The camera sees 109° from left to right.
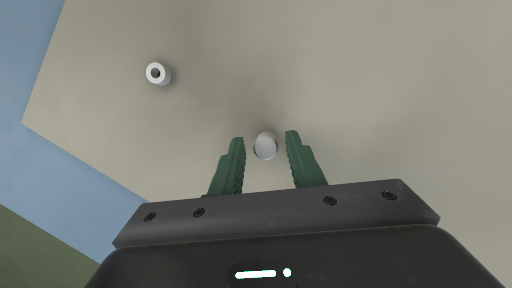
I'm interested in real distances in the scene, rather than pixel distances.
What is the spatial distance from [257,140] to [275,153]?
0.019 m

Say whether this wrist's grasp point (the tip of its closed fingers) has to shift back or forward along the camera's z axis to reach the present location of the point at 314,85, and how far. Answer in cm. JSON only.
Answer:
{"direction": "forward", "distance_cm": 2.6}

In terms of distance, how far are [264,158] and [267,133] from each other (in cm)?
2.8

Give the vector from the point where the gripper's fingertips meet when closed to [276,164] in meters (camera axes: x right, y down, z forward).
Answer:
(0.015, 0.024, 0.041)

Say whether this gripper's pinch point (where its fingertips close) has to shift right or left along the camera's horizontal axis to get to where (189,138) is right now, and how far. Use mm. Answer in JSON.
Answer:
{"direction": "left", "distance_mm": 84}

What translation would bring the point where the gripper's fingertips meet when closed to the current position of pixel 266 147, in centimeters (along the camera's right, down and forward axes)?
(0.1, 0.3, -0.9)

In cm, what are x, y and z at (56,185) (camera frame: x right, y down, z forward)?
(-26.2, 5.5, 24.0)

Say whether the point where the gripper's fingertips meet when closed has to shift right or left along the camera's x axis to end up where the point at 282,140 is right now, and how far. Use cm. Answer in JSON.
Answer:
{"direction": "right", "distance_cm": 2.1}

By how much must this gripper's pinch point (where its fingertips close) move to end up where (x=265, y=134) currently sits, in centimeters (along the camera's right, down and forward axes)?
(0.0, -0.8, -0.2)

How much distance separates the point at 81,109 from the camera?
0.213 m

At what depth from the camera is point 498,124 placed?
18.2 centimetres

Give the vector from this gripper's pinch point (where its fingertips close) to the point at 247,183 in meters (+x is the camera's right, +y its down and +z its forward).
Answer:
(-0.018, 0.046, 0.047)

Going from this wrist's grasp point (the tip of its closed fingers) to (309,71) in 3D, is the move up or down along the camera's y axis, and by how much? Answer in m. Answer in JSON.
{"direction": "up", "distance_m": 0.074}

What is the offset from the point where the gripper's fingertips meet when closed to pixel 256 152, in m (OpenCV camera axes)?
(-0.008, 0.008, -0.008)

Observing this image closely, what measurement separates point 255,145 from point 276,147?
1.8cm

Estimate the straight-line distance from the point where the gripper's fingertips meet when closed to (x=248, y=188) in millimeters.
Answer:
73

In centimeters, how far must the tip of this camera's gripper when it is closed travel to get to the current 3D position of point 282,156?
4.7

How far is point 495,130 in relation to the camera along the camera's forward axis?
0.183 meters

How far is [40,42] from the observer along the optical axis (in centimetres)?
21.3

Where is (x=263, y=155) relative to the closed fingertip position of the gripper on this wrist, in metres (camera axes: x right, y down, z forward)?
(-0.002, 0.010, -0.008)
